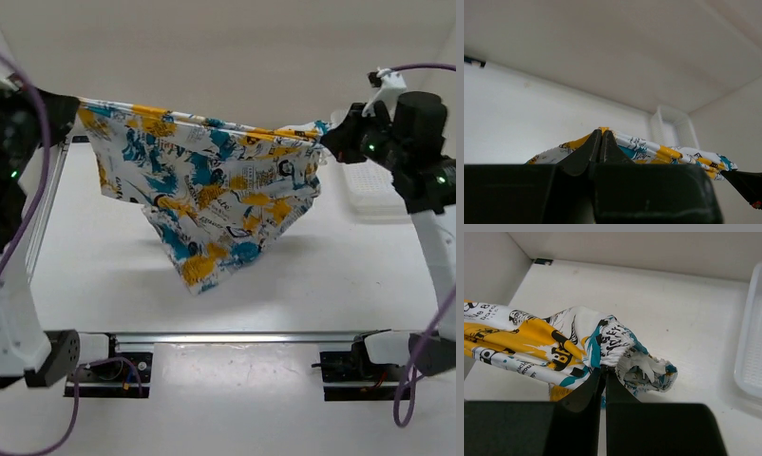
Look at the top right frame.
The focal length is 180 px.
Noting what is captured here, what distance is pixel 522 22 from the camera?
538 millimetres

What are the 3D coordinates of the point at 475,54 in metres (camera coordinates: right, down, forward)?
(-0.468, -0.205, 0.630)

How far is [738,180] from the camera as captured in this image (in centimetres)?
43.6

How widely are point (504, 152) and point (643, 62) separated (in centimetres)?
58.0

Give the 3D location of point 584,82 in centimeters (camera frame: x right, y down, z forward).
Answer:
(-10.6, -13.5, 78.7)

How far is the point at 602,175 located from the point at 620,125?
0.88m

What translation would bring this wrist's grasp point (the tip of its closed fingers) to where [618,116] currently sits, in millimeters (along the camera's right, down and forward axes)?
(48, -1, 774)

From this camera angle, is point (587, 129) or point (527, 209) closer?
point (527, 209)

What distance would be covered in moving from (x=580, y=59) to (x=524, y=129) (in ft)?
1.06

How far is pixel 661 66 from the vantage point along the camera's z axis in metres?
0.72

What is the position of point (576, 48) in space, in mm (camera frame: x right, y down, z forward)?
(-114, -227, 628)

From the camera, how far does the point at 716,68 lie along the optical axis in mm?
740

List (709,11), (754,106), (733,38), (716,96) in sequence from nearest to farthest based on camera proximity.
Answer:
(709,11) < (733,38) < (754,106) < (716,96)

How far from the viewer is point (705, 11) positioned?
0.54 meters

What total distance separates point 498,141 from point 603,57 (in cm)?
45.7

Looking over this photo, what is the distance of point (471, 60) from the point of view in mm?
644

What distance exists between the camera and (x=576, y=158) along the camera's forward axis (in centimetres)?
8.8

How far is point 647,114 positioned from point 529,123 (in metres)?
0.64

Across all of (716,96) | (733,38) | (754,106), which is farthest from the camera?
(716,96)

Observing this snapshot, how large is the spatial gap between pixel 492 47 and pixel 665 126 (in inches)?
36.39

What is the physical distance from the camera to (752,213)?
735mm

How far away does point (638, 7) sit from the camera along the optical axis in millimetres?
517

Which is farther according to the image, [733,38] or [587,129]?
[587,129]

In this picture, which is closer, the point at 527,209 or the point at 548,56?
the point at 527,209

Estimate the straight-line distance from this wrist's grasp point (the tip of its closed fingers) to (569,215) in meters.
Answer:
0.10

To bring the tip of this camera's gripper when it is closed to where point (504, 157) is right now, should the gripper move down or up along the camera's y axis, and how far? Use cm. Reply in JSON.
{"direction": "down", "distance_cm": 12.1}

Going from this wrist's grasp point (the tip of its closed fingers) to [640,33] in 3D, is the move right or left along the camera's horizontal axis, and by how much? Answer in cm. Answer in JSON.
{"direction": "right", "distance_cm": 10.6}
